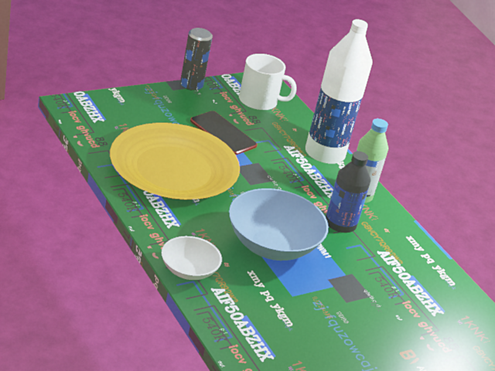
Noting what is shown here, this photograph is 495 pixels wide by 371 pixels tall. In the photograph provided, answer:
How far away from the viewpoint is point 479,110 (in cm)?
456.5

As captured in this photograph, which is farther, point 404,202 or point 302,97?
point 302,97

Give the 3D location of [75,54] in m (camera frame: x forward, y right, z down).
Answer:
(4.332, -0.668, -0.509)

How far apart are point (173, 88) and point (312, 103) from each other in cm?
192.4

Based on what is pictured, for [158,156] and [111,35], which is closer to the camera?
[158,156]

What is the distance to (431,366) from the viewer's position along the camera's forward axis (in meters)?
1.903

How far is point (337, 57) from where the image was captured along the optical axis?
2.229 meters

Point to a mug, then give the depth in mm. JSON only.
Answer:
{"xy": [264, 82], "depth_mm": 2438}

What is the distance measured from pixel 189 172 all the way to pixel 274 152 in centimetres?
21.7

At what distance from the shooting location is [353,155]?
2.095 metres

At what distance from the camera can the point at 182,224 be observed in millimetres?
2095

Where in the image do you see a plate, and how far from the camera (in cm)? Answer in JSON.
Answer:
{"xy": [175, 161], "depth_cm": 225.1}

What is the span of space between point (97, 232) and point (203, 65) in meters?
1.165

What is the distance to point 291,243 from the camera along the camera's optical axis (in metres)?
2.103

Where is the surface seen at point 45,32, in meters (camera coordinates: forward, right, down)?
(4.430, -0.803, -0.610)

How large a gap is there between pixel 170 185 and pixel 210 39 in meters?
0.408

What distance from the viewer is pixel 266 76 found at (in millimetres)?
2430

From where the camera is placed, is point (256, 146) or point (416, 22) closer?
point (256, 146)

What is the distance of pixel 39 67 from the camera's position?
4.205 m
